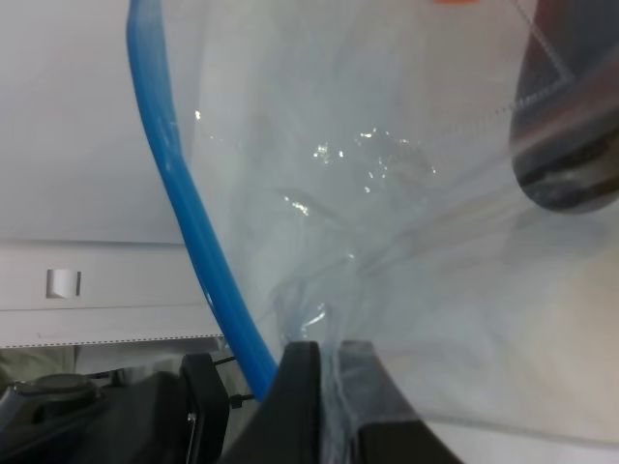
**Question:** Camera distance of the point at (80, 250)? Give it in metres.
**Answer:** 1.36 m

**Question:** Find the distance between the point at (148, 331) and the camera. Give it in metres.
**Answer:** 1.64 m

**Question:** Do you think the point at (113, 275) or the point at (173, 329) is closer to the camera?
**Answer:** The point at (113, 275)

